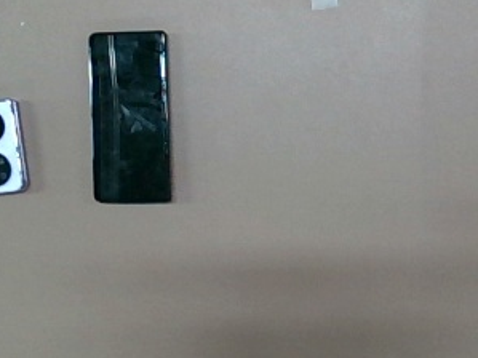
For the black flip phone, the width is 71 mm.
The estimated depth of the black flip phone from the camera is 565 mm.
Physically, the black flip phone is about 157 mm in length.
